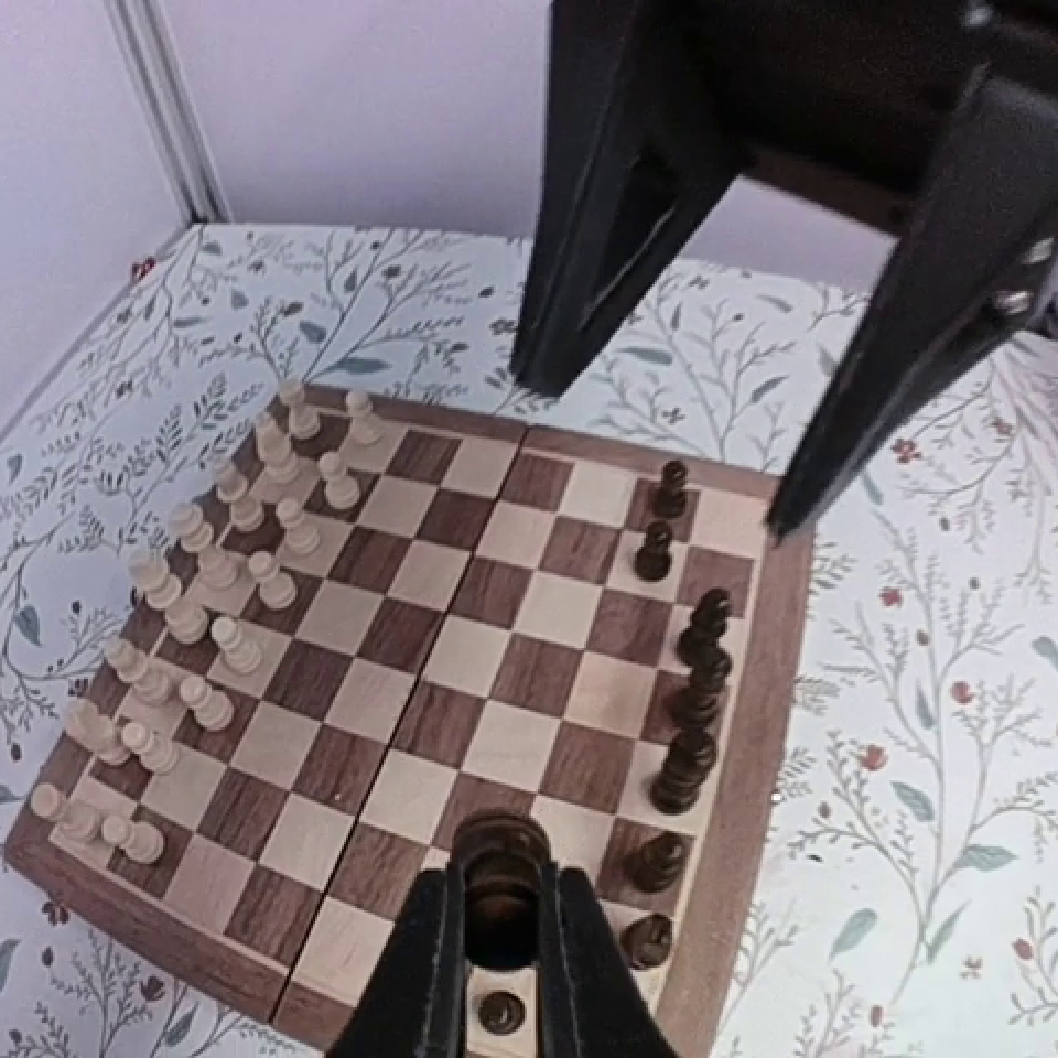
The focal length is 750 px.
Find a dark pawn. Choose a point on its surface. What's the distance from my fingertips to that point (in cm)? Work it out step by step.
Where the fingertips would meet: at (500, 898), depth ≈ 9.4 cm
Dark pawn: at (653, 556), depth ≈ 30.6 cm
Ahead = object depth - fingertip depth = 30.6 - 9.4 = 21.2 cm
Right of the fingertips ≈ 6.4 cm
Down from the fingertips ≈ -3.6 cm
Total distance = √(ahead² + right² + down²) = √(21.2² + 6.4² + (-3.6)²) = 22.4 cm
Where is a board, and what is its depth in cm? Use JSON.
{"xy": [472, 649], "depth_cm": 29.5}
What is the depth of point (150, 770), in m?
0.269
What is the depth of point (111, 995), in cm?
23.6
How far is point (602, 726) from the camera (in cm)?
27.2
